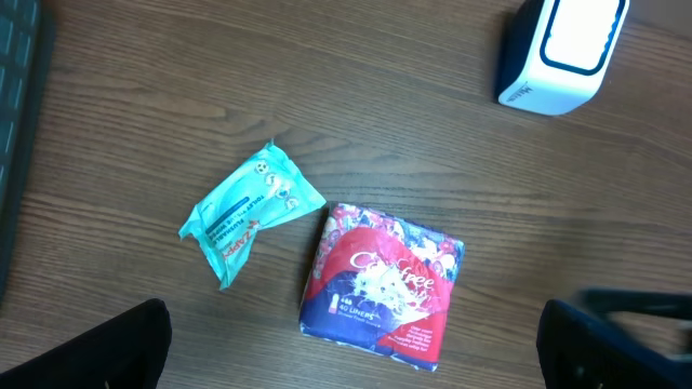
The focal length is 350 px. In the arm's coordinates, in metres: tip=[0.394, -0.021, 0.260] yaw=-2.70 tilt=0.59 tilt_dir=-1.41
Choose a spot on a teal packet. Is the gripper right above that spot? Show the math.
Teal packet: pixel (265, 195)
Where the gripper would land: (297, 254)
Offset right in the image ≈ -0.032 m
Offset up in the image ≈ 0.056 m
Image right, in the arm's axes = (cos(yaw), sin(yaw)) = (cos(-2.70), sin(-2.70)) = (-0.904, -0.427)
Image up, in the arm's axes = (-sin(yaw), cos(yaw)) = (0.427, -0.904)
Move = offset right × image right + offset up × image up = -0.032 × (-0.904, -0.427) + 0.056 × (0.427, -0.904) = (0.053, -0.037) m
New position = tip + move = (0.394, -0.021) + (0.053, -0.037) = (0.447, -0.058) m
Length of the move = √(0.053² + (-0.037)²) = 0.065 m
Lined up (within 0.02 m)? 0.065 ≥ 0.02, so no
